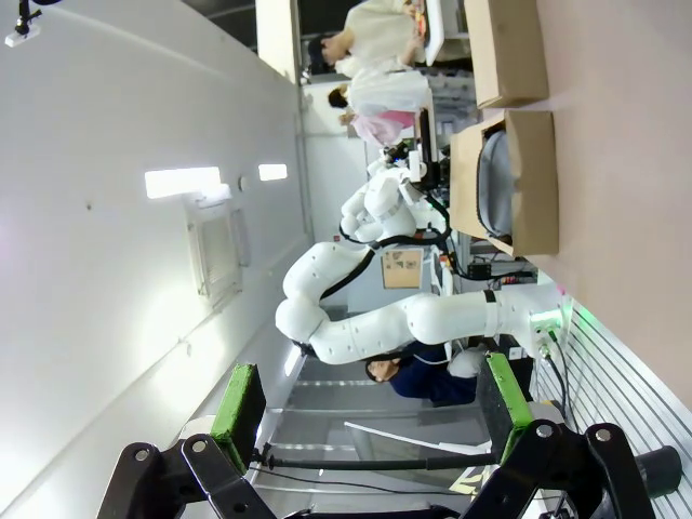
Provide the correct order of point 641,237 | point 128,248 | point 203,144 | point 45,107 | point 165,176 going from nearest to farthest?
point 641,237 < point 45,107 < point 128,248 < point 165,176 < point 203,144

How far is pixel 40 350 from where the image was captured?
1334 millimetres

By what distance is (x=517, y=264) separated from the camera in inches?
97.08

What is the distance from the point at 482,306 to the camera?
2.985 feet

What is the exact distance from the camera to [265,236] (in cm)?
421.1

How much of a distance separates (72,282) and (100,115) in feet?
3.037

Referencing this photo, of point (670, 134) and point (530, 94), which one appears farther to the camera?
point (530, 94)

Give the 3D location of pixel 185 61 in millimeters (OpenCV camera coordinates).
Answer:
(-1243, -1614, 2599)

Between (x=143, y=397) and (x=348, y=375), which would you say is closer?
(x=143, y=397)

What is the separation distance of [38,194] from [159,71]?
137.6cm

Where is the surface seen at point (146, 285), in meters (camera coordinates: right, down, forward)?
(-1.205, 0.105, 2.186)

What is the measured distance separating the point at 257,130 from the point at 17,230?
10.373 ft

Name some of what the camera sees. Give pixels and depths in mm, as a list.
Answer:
- box (535,231): 601 mm

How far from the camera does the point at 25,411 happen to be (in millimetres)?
1183

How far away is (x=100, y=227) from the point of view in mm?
1796

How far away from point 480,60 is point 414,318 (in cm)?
58.3

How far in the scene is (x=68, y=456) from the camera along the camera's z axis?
1.369m

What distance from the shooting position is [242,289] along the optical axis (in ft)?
11.689
